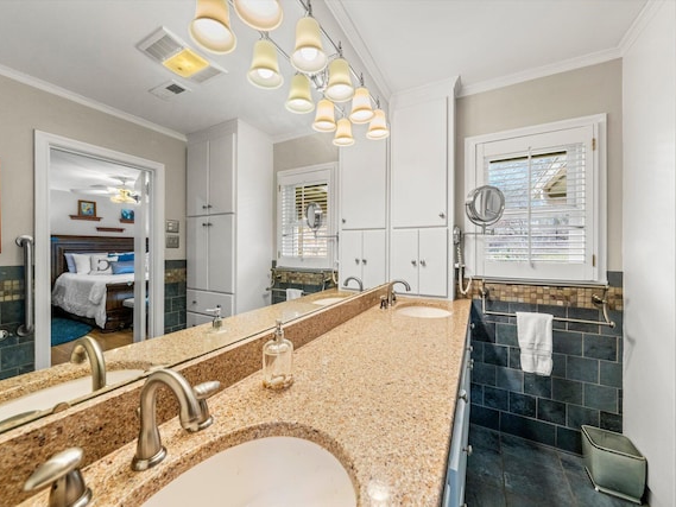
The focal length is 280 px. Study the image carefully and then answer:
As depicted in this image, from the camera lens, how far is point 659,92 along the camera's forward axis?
1267 mm

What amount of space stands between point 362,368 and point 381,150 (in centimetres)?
147

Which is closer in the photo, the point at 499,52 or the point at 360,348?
the point at 360,348

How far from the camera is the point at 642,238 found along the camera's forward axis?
4.60ft

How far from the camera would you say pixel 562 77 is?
175 cm

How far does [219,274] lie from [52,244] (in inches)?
15.0

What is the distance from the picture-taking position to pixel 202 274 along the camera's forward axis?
30.7 inches

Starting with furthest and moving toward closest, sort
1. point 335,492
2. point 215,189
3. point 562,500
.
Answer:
point 562,500
point 215,189
point 335,492

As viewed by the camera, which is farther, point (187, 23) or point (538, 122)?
point (538, 122)

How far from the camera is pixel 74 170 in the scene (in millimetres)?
528

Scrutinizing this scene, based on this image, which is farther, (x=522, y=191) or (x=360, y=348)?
(x=522, y=191)

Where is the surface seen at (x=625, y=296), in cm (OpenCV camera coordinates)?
(161, 24, 158)

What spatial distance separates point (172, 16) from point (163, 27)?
0.15 ft

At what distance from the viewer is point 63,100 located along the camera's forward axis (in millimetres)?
512

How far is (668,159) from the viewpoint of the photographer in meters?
1.21

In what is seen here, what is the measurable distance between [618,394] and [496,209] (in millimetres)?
1260

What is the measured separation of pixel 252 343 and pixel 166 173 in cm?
52

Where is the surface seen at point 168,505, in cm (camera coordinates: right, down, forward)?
(-28, 42, 45)

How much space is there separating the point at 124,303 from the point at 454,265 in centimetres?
184

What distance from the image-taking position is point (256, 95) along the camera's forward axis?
35.7 inches

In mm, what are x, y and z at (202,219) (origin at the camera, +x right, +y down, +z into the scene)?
(-389, -99, 782)

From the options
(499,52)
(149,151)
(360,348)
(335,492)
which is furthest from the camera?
(499,52)

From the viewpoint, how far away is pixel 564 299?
172cm
